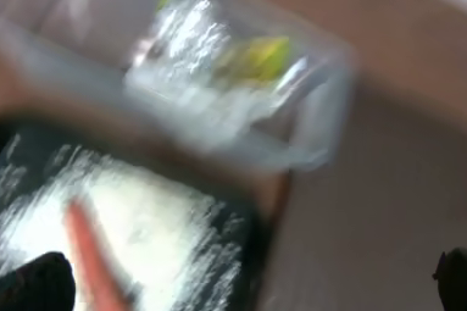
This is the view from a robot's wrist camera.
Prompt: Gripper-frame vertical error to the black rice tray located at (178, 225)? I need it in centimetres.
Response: Down: 18.2 centimetres

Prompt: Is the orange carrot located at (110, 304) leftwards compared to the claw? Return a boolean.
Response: True

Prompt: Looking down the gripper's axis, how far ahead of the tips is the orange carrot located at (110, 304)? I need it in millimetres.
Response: 163 millimetres

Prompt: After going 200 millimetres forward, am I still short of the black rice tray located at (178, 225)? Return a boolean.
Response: True

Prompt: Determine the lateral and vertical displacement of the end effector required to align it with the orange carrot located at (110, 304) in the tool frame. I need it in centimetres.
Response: Left: 11.9 centimetres; down: 20.4 centimetres

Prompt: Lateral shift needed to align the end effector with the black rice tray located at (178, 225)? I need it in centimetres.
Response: Left: 7.3 centimetres

